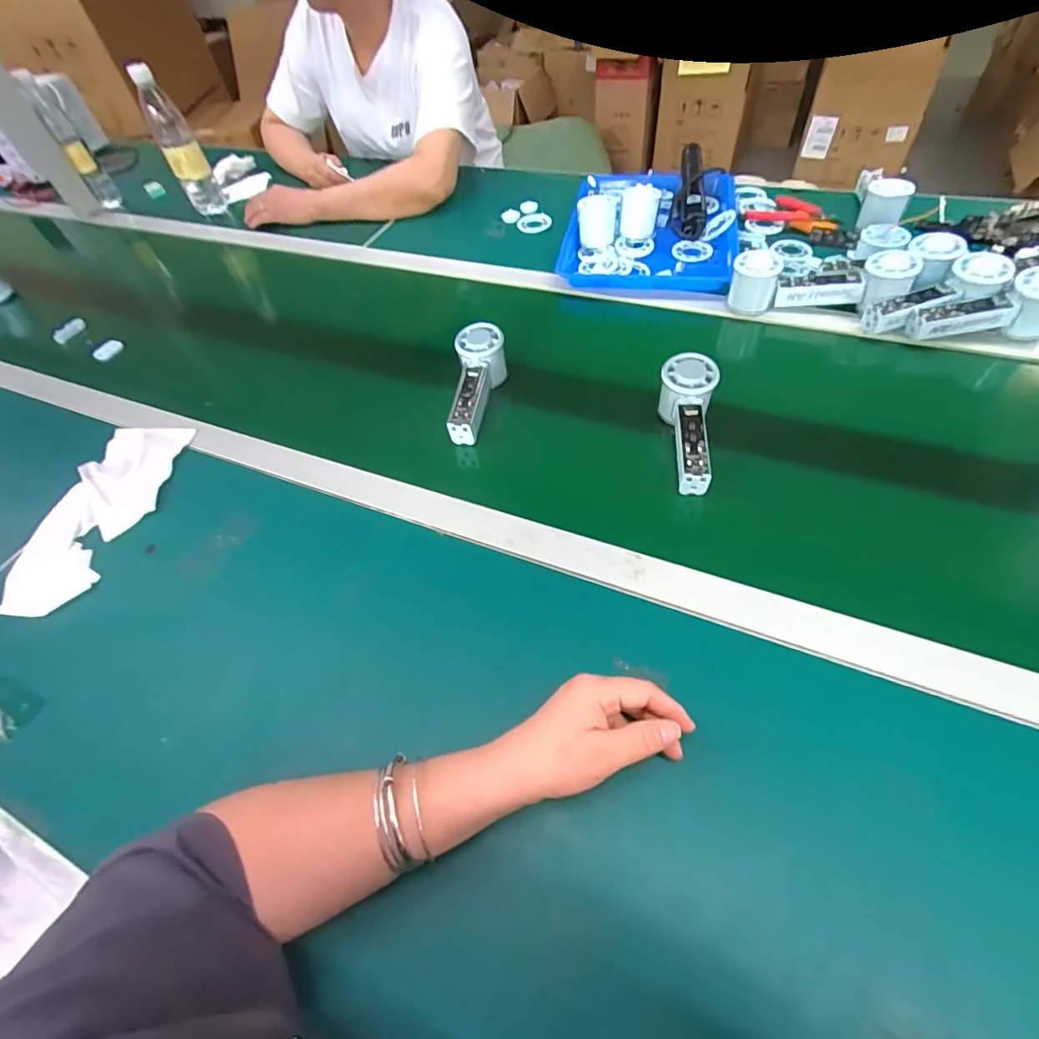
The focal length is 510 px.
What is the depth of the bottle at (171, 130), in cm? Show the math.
Opposite edges: (131, 62), (218, 215)
Physical size across the view ~ 34.8 cm
Size in pixels = sqrt((218 - 131)**2 + (215 - 62)**2) = 176 px
Depth = focal length * physical size / size in pixels = 510 * 34.8 / 176 = 100.8 cm
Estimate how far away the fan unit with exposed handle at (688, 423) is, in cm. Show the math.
Opposite edges: (693, 352), (681, 495)
Physical size across the view ~ 15.0 cm
Size in pixels = sqrt((693 - 681)**2 + (495 - 352)**2) = 144 px
Depth = focal length * physical size / size in pixels = 510 * 15.0 / 144 = 53.1 cm
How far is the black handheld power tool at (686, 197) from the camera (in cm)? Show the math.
Opposite edges: (689, 143), (688, 240)
Physical size across the view ~ 15.9 cm
Size in pixels = sqrt((689 - 688)**2 + (240 - 143)**2) = 97 px
Depth = focal length * physical size / size in pixels = 510 * 15.9 / 97 = 83.6 cm
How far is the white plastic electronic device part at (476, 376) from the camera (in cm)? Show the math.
Opposite edges: (484, 321), (472, 446)
Physical size across the view ~ 15.1 cm
Size in pixels = sqrt((484 - 472)**2 + (446 - 321)**2) = 126 px
Depth = focal length * physical size / size in pixels = 510 * 15.1 / 126 = 61.1 cm
